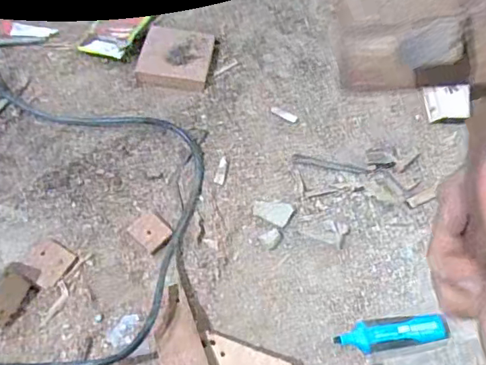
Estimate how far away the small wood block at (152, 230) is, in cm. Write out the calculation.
Edge pixels: (137, 218), (164, 245)
Real size ~ 3.7 cm
Size in the image = sqrt((164 - 137)**2 + (245 - 218)**2) = 38 px
Focal length ~ 510 px
Distance = focal length * real size / size in the image = 510 * 3.7 / 38 = 49.7 cm
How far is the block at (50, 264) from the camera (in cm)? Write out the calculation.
Edge pixels: (66, 247), (36, 284)
Real size ~ 4.4 cm
Size in the image = sqrt((66 - 36)**2 + (284 - 247)**2) = 48 px
Distance = focal length * real size / size in the image = 510 * 4.4 / 48 = 46.8 cm
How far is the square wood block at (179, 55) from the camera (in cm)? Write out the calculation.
Edge pixels: (139, 55), (210, 66)
Real size ~ 8.3 cm
Size in the image = sqrt((210 - 139)**2 + (66 - 55)**2) = 72 px
Distance = focal length * real size / size in the image = 510 * 8.3 / 72 = 58.8 cm
